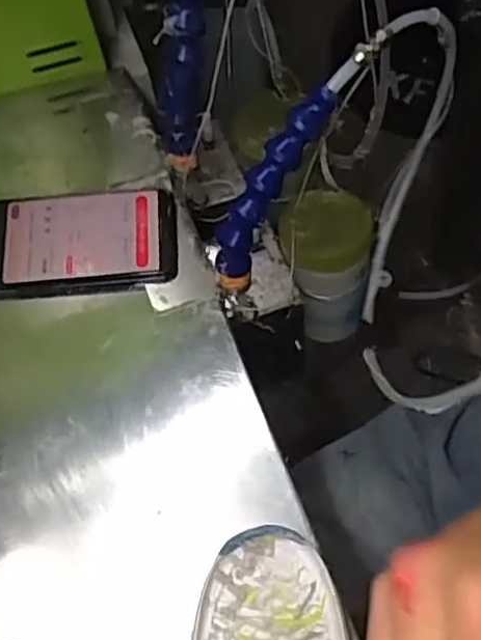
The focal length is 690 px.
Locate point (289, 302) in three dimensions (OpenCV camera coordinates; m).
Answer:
(0.039, -0.014, 0.552)

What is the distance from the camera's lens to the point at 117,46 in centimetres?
61.6

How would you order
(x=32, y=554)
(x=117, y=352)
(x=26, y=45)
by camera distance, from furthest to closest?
(x=26, y=45) > (x=117, y=352) > (x=32, y=554)

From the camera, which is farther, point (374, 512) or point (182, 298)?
point (374, 512)

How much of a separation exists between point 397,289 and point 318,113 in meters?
0.864

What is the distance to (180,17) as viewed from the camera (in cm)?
43.9

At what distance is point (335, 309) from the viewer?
604 millimetres

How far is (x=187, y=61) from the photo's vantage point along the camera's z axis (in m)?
0.461

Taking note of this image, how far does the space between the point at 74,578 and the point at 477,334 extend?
38.18 inches

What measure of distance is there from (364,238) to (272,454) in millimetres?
199

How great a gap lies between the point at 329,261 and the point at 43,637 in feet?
1.075

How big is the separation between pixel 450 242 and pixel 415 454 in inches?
24.26

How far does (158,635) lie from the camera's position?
39.8 centimetres

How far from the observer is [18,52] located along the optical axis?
554 mm

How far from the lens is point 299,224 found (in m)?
0.556

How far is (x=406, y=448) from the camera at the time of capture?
57.0cm

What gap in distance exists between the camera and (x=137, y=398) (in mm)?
462

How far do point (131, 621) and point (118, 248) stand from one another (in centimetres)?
24.7

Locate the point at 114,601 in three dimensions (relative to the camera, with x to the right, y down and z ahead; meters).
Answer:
(-0.074, 0.166, 0.408)

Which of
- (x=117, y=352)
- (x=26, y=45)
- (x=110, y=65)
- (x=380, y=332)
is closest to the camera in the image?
(x=117, y=352)

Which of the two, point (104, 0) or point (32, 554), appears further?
point (104, 0)

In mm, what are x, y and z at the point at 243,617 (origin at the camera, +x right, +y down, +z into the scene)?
(2, 170, 386)

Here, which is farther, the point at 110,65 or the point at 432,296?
the point at 432,296
